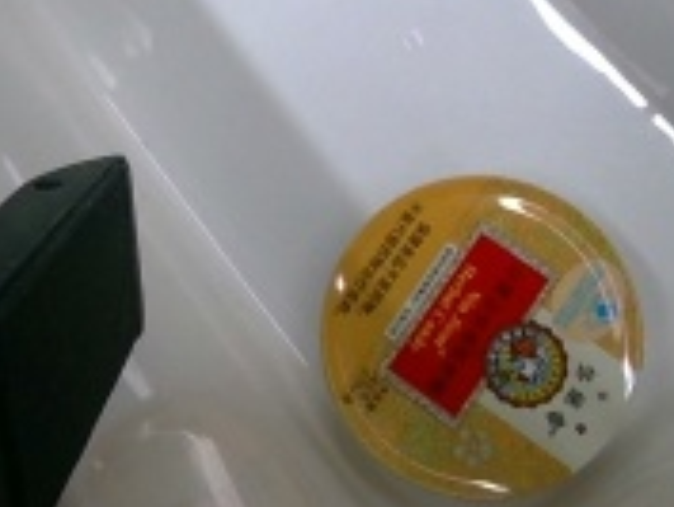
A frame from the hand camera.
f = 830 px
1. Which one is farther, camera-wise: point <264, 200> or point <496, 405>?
point <264, 200>
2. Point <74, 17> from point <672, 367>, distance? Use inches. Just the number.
7.2
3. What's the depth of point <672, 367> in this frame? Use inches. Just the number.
7.7
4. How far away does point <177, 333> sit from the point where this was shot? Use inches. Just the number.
8.0
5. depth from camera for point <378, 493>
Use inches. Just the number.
8.1
